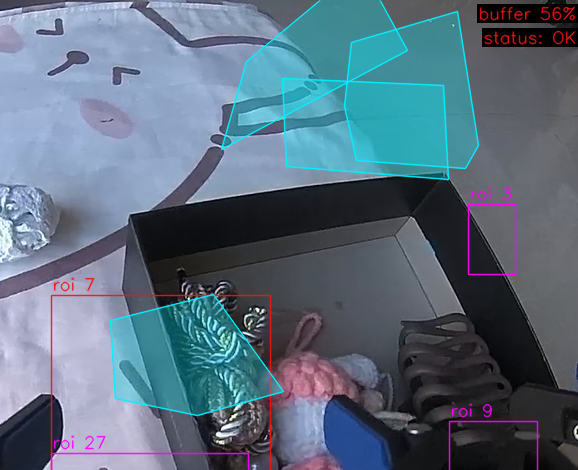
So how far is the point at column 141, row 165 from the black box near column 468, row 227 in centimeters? About 21.1 centimetres.
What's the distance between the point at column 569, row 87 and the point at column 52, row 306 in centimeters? About 136.9 centimetres.
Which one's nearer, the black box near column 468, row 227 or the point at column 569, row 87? The black box near column 468, row 227.
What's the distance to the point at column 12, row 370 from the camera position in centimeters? About 21.6 centimetres.
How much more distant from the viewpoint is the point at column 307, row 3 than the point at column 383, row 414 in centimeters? About 65.6 centimetres.
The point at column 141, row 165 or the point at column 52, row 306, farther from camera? The point at column 141, row 165.
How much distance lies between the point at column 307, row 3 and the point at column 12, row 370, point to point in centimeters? About 86.6 centimetres.
